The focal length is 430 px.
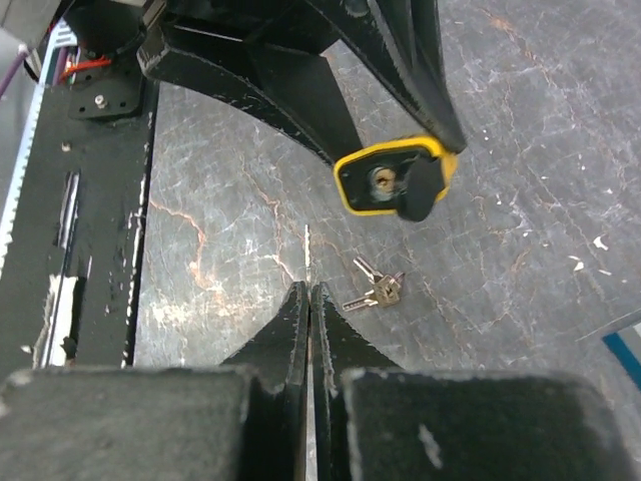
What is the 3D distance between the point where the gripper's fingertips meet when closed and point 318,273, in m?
0.180

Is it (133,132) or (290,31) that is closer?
(290,31)

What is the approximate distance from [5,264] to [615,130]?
0.516 metres

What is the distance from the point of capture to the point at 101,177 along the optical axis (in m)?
0.381

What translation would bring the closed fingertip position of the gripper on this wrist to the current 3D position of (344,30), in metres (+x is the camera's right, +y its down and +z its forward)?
(0.012, -0.093, 0.007)

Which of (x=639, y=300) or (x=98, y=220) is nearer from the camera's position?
(x=639, y=300)

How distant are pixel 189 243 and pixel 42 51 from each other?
11.83 inches

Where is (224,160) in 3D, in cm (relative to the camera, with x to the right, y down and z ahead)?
(-8.4, -7.0, 37.8)

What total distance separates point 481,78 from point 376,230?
178 mm

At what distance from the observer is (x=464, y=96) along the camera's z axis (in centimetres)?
38.3

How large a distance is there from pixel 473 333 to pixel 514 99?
0.211 m

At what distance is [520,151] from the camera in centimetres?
35.6

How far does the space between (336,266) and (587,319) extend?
17.9cm

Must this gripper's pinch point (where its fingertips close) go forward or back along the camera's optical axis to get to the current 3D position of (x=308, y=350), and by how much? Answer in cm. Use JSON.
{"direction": "back", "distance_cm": 5.3}

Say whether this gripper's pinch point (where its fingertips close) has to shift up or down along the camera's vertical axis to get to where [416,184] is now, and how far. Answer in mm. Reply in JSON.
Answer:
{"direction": "up", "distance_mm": 36}

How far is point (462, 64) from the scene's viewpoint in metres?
0.397

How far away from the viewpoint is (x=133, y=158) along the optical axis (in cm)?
38.7

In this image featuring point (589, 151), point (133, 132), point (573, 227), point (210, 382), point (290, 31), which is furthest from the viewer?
point (133, 132)

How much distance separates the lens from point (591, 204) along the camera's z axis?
0.332m

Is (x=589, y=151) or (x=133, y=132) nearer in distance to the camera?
(x=589, y=151)

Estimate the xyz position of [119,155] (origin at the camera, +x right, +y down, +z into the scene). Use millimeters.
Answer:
(-182, -77, 389)

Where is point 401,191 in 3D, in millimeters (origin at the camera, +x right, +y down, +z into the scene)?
(27, -16, 148)

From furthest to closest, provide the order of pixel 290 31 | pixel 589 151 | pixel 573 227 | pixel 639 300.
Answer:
pixel 589 151 → pixel 573 227 → pixel 639 300 → pixel 290 31

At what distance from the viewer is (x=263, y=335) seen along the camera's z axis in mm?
97

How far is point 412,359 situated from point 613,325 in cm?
13.9

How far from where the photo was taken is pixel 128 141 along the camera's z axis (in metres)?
0.394

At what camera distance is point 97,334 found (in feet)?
1.067
